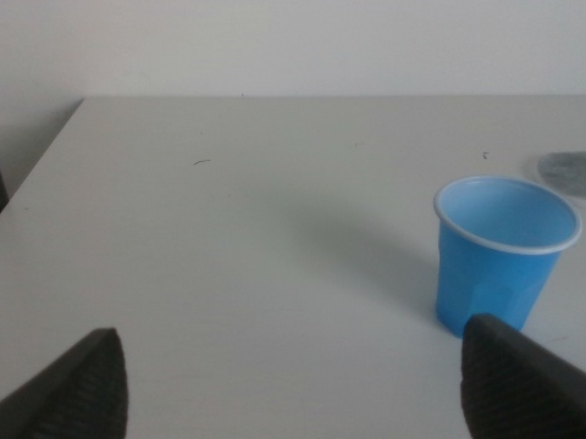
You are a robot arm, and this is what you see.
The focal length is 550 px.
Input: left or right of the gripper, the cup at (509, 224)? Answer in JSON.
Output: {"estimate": "right"}
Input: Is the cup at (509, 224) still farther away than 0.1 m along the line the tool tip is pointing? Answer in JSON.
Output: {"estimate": true}
